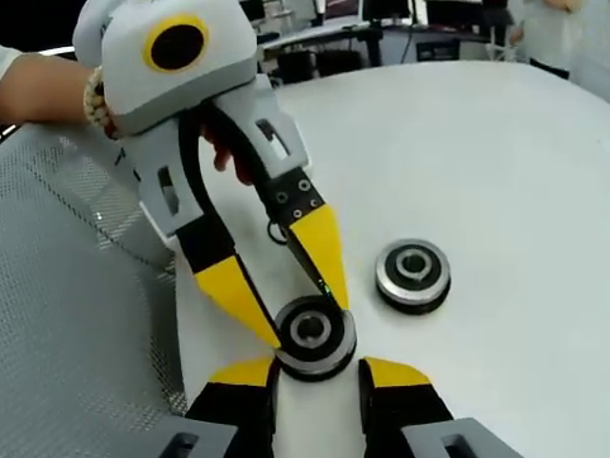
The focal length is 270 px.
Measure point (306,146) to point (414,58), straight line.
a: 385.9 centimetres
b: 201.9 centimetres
b: 201.9 centimetres
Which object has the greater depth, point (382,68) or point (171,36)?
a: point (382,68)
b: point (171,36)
a: point (382,68)
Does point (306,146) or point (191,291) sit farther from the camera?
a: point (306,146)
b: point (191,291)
a: point (306,146)
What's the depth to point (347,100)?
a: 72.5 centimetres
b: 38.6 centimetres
b: 38.6 centimetres
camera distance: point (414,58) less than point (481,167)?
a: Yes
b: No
b: No
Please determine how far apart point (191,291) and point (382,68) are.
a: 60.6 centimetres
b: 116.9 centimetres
a: 60.6 centimetres
